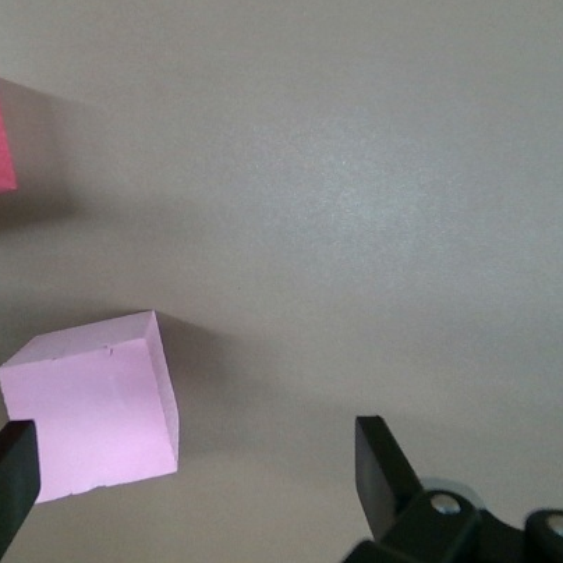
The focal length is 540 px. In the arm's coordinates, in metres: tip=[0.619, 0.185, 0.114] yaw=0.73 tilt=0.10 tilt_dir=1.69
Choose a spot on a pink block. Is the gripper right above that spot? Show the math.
Pink block: pixel (94, 406)
Going straight down, the gripper lands at: (197, 337)
Error right in the image ≈ -0.043 m
Error up in the image ≈ -0.014 m
Image right, in the arm's axes = (cos(yaw), sin(yaw)) = (cos(0.73), sin(0.73)) = (0.745, 0.667)
Image up, in the arm's axes = (-sin(yaw), cos(yaw)) = (-0.667, 0.745)
Move = error right * image right + error up * image up = -0.043 * (0.745, 0.667) + (-0.014) * (-0.667, 0.745) = (-0.023, -0.039) m
Goal = tip + move = (0.619, 0.185) + (-0.023, -0.039) = (0.596, 0.146) m
Length of the move = sqrt((-0.023)^2 + (-0.039)^2) = 0.045 m
Lined up (within 0.02 m)? 0.045 >= 0.02, so no
